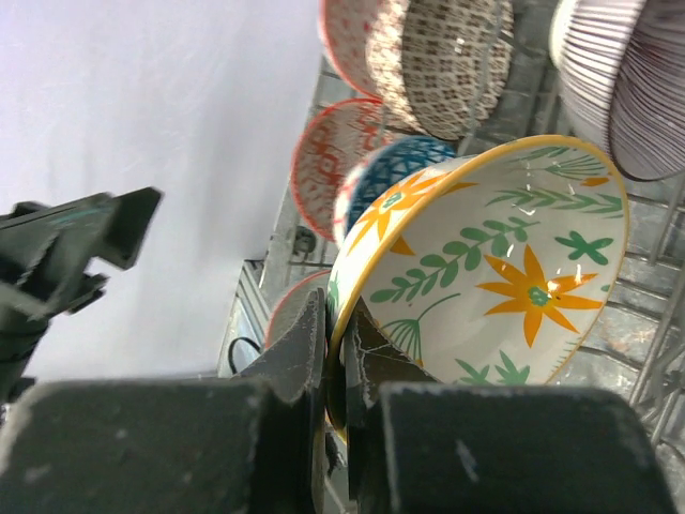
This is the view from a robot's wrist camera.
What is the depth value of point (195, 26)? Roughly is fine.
54 cm.

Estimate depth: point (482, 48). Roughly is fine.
31 cm.

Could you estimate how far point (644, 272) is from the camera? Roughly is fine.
23 cm.

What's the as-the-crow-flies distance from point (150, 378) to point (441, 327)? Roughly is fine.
80 cm.

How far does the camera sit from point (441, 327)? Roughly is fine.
18 cm.

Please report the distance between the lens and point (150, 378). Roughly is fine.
82 cm.

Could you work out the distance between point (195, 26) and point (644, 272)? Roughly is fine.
57 cm.

